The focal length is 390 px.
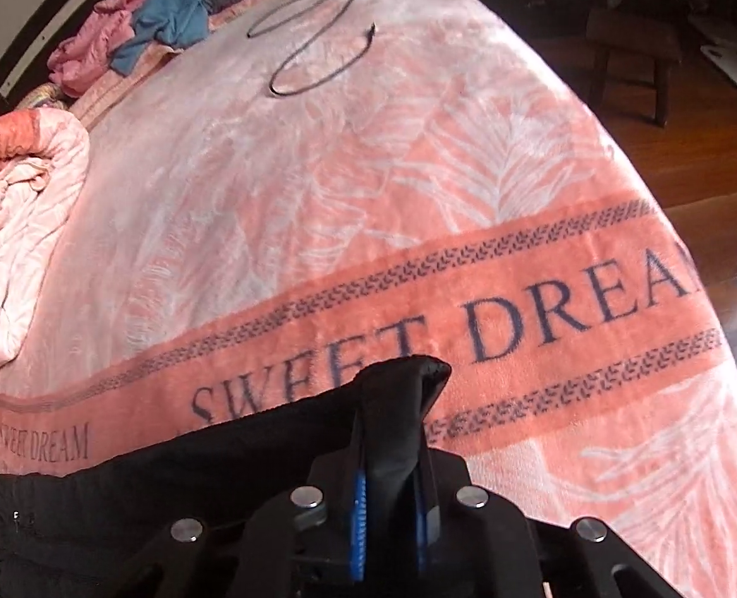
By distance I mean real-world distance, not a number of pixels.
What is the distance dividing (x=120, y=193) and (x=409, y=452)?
634mm

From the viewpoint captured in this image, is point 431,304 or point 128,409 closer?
point 431,304

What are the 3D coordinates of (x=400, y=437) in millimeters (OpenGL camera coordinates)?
(8, -36, -97)

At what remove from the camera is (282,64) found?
485 mm

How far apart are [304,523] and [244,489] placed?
0.423 feet

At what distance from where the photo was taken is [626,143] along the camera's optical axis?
2.414ft

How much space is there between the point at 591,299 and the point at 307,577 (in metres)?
0.220

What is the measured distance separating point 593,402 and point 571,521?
0.068 m

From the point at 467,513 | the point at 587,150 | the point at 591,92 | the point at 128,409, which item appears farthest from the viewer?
the point at 591,92

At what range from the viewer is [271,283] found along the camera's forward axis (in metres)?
0.296

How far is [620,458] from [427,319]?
144mm

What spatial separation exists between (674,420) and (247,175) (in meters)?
0.414

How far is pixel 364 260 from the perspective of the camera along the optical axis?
0.276 meters

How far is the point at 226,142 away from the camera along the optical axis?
43.0cm

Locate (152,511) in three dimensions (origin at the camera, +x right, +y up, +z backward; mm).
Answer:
(-139, -130, -190)

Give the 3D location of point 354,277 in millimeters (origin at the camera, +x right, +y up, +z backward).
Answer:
(-10, 15, -272)

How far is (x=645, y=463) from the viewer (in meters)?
0.159

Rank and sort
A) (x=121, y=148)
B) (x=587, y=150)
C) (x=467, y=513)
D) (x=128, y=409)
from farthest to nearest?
1. (x=121, y=148)
2. (x=128, y=409)
3. (x=587, y=150)
4. (x=467, y=513)

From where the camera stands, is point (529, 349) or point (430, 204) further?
point (430, 204)

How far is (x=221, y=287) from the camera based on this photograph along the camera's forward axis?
1.037 ft

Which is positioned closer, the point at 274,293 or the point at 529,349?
the point at 529,349

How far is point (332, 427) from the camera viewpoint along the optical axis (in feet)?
0.553

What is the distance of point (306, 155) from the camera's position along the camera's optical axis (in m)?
0.354
